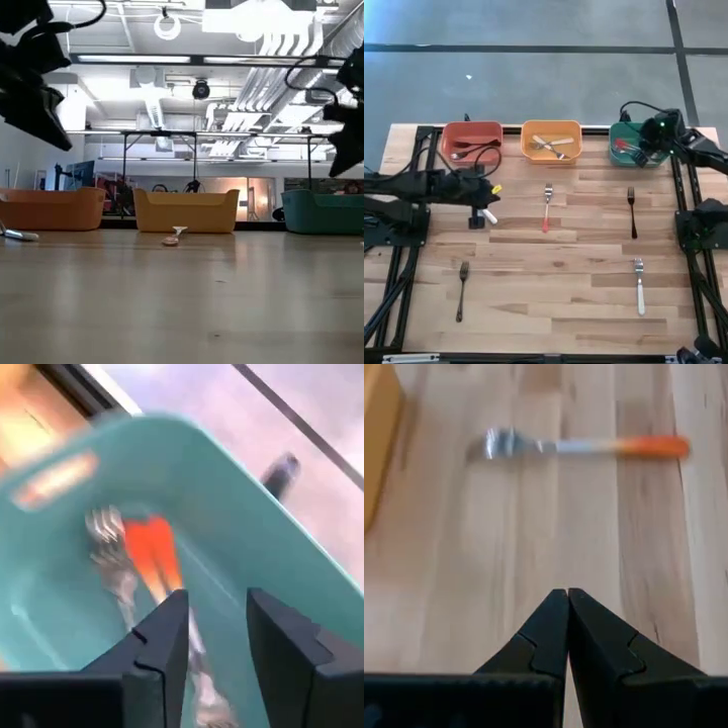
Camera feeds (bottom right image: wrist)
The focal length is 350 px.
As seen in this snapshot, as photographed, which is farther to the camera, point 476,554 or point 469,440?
point 469,440

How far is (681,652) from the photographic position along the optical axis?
204mm

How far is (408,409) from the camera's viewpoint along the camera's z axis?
0.328 meters

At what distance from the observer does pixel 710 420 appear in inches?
10.07

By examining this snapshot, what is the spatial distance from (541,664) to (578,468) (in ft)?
0.723

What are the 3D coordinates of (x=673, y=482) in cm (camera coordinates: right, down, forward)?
(8.9, -4.4, 24.5)

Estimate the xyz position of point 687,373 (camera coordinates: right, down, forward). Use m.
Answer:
(0.112, -0.137, 0.275)

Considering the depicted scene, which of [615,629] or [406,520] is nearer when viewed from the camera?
[615,629]

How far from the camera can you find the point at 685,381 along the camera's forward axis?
0.895 feet

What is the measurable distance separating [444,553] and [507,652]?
20.9cm

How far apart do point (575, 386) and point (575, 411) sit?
2.8 centimetres

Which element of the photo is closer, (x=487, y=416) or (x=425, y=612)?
(x=425, y=612)

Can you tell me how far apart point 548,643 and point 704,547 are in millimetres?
186

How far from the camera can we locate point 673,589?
0.218 metres

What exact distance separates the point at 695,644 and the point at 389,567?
0.732 feet

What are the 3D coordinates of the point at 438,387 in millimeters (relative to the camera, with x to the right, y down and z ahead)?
(-103, -153, 331)

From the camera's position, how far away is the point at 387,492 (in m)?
0.296

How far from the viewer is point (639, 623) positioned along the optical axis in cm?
21.5

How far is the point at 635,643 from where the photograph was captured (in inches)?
2.76

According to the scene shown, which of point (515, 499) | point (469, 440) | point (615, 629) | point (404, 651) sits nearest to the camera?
point (615, 629)

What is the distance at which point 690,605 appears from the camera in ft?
0.699

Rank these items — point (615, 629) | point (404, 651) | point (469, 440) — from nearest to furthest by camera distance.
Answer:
point (615, 629), point (404, 651), point (469, 440)

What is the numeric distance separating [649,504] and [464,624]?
0.152m
